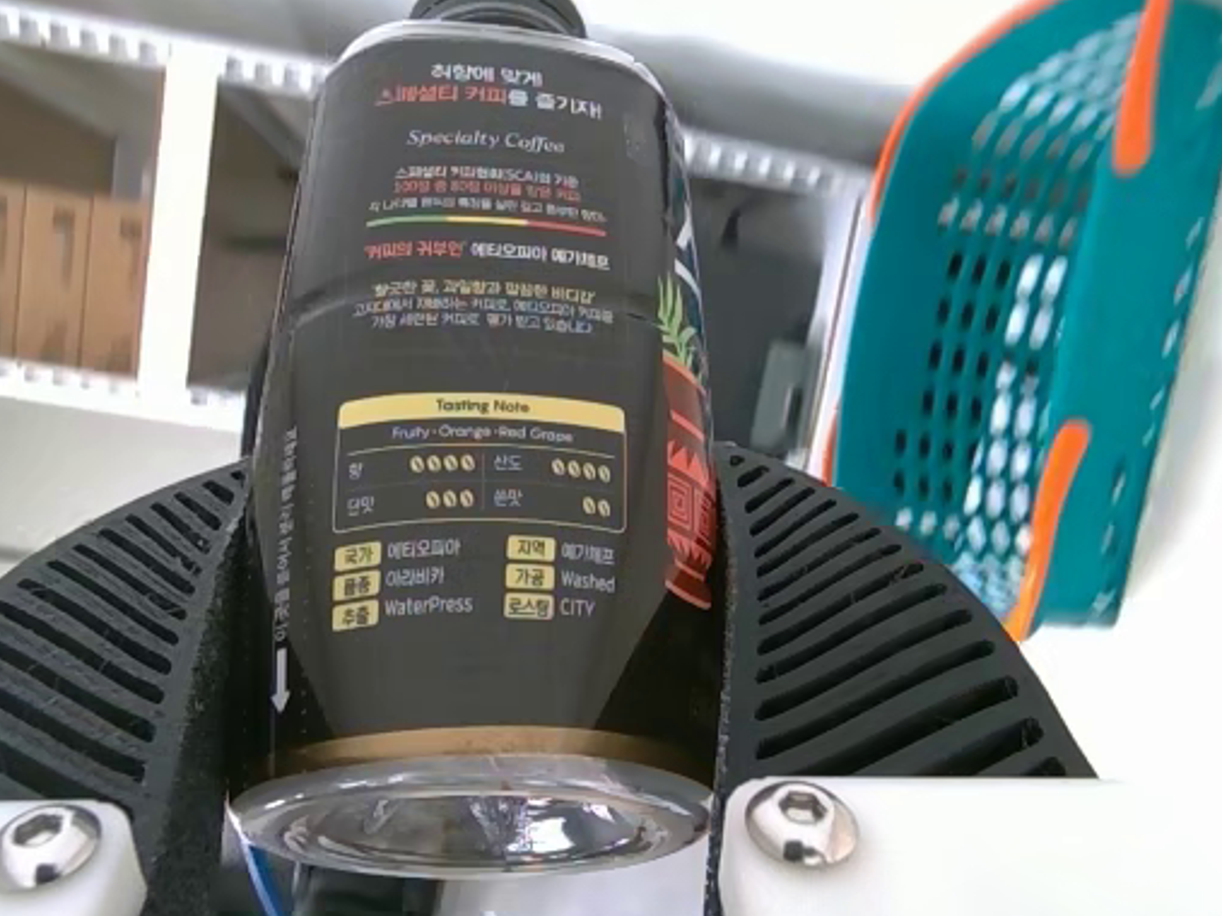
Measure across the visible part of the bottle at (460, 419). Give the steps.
True span ≈ 5.2 cm
Edge pixels: (261, 404), (710, 439)
Apparent span = sqrt((710 - 261)^2 + (439 - 404)^2) = 450 px
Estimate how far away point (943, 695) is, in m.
0.079
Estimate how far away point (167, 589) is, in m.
0.094
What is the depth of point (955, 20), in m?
0.845
